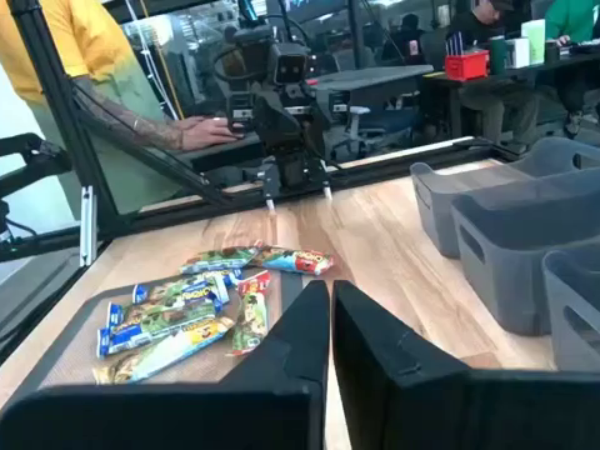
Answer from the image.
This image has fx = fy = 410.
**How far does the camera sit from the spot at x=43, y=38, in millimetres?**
Roughly 625 millimetres.

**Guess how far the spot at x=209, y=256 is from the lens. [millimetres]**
Approximately 555 millimetres.

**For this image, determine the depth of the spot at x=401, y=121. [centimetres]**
Close to 246.7 centimetres.

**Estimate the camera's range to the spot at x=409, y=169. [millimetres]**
Looks like 770 millimetres.

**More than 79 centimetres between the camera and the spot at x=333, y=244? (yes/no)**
no

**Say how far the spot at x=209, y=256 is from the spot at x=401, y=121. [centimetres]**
215.5 centimetres

